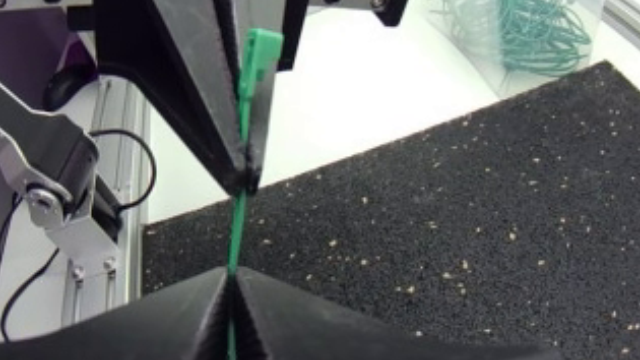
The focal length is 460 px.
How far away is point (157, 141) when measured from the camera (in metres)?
0.589

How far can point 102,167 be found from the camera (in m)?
0.530

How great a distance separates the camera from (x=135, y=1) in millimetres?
121

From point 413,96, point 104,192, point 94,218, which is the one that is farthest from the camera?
point 413,96

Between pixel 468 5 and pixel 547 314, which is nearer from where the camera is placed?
pixel 547 314

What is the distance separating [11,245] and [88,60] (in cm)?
43.5

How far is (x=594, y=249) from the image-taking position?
13.57 inches

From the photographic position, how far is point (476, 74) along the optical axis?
1.770 ft

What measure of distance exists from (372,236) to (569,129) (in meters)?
0.239

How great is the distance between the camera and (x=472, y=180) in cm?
42.5

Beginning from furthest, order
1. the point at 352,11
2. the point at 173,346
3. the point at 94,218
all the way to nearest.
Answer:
the point at 352,11, the point at 94,218, the point at 173,346

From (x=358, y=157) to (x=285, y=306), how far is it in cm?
40.8

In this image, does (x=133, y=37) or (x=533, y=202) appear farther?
(x=533, y=202)

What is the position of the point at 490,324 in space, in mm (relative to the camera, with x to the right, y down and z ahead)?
(136, 111, 331)

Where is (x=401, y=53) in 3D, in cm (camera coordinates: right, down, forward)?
(11.3, -16.6, 60.0)

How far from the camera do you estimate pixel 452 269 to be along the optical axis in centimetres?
37.1

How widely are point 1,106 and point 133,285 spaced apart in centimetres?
21.4

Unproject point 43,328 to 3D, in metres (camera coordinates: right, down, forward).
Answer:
(-0.295, 0.170, 0.423)

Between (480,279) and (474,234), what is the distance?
4.4 centimetres

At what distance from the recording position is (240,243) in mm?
438

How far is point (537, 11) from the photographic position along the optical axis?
0.426m

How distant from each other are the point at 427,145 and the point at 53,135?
1.214 ft
